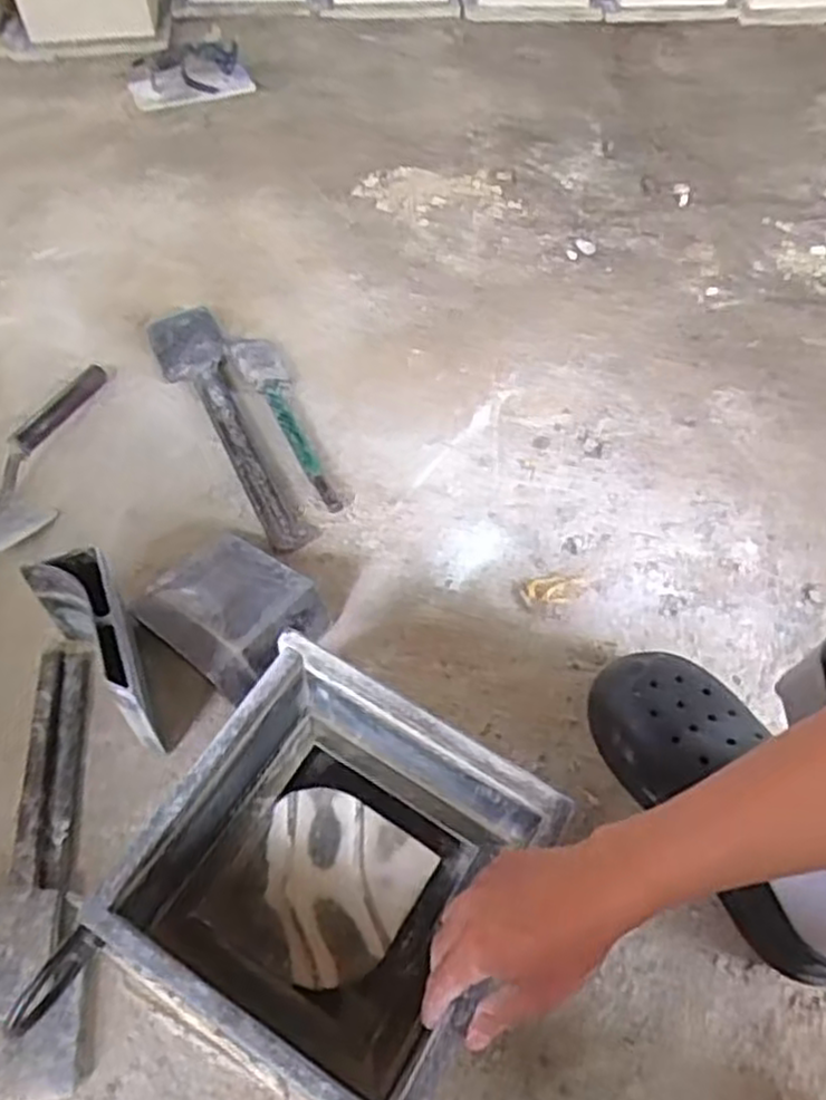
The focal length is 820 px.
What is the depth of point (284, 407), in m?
0.830
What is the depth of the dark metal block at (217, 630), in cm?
72.1
